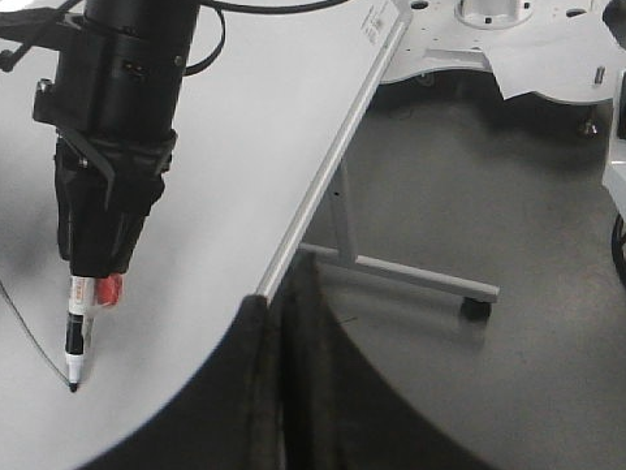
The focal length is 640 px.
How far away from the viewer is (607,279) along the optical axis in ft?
4.53

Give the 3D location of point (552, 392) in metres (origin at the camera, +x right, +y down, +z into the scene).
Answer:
(0.444, 0.291, 1.238)

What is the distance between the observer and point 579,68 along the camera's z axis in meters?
1.56

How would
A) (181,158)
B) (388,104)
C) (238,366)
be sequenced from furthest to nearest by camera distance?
(388,104), (181,158), (238,366)

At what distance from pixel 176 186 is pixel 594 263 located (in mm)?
1168

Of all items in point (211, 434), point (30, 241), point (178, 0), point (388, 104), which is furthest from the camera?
point (388, 104)

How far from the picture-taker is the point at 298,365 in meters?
0.10

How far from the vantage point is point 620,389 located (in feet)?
4.02

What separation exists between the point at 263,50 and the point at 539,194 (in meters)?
1.15

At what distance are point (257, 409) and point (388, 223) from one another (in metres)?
1.49

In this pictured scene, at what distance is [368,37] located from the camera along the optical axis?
0.69 meters

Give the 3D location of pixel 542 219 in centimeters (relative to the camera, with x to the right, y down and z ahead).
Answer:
(52.8, -3.8, 150.5)

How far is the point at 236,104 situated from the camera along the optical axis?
536mm

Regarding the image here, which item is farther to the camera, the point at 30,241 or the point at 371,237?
the point at 371,237

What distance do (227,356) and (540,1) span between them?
189.9 cm

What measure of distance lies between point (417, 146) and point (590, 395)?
2.500ft

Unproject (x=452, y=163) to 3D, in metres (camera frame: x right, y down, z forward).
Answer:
(0.360, -0.186, 1.661)

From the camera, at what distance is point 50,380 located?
1.316 feet

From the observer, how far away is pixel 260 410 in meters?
0.09

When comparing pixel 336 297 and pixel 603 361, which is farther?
pixel 336 297

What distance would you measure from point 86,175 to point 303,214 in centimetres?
27.6

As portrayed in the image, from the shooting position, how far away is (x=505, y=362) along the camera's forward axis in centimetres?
128.7

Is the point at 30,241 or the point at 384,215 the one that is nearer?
the point at 30,241
